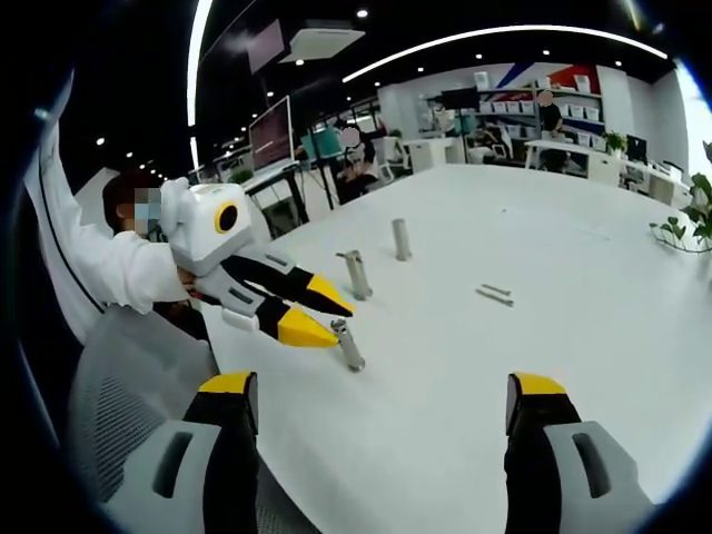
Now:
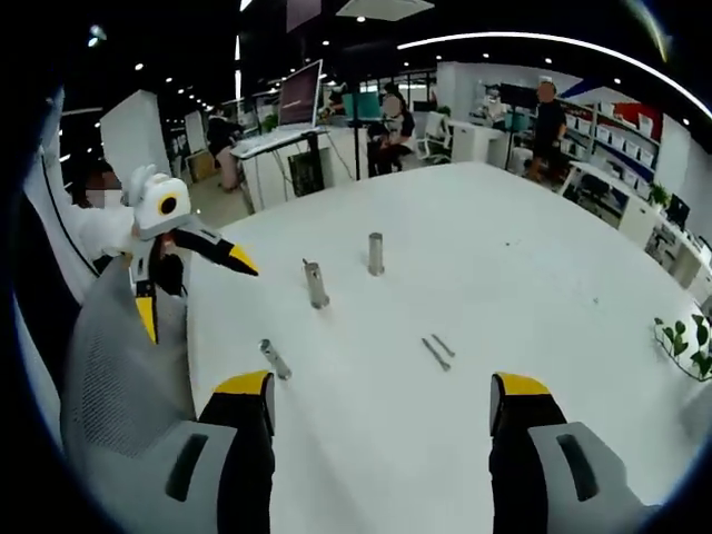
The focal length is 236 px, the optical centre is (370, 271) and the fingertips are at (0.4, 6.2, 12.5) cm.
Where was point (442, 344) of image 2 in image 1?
[495, 289]
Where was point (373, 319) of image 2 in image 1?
[422, 291]
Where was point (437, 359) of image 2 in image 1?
[498, 300]
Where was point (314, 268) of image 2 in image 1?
[355, 254]
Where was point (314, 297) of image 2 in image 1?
[358, 290]
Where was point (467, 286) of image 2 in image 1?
[489, 246]
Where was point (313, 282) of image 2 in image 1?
[355, 272]
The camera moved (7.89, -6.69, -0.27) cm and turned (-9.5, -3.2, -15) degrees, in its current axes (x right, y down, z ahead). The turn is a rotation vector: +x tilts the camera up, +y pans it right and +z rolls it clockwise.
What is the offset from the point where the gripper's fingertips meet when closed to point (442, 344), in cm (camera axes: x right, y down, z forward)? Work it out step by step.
In image 1: (495, 289)
Lens distortion: too large to triangulate
Depth by eye ≈ 26.5 cm
Right of the camera ≈ 8.7 cm
Down from the camera ≈ 8.8 cm
From the fingertips = (right, down, depth) − fingertips = (8.7, 8.8, 26.5) − (0.4, 6.2, 12.5) = (8.3, 2.6, 14.0) cm
Between the fingers? no
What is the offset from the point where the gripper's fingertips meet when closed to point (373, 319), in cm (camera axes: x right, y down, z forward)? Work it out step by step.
In image 1: (422, 291)
Lens distortion: small
Without the rotation = (422, 291) rotated by (9.5, 3.2, 15) degrees = (434, 267)
Disparity in x = 434 − 373 = 61 px
Pixels from centre = 434 − 370 = 64 px
Depth = (focal length × move right − pixels from centre × move ahead) / disparity = (236 × 7.89 − 64 × (-0.27)) / 61 = (1862.04 − (-17.28)) / 61 = 1879.32 / 61 = 30.8 cm
Right of the camera ≈ 0.3 cm
Down from the camera ≈ 6.4 cm
From the fingertips = (right, down, depth) − fingertips = (0.3, 6.4, 30.8) − (0.4, 6.2, 12.5) = (-0.1, 0.2, 18.3) cm
Between the fingers? no
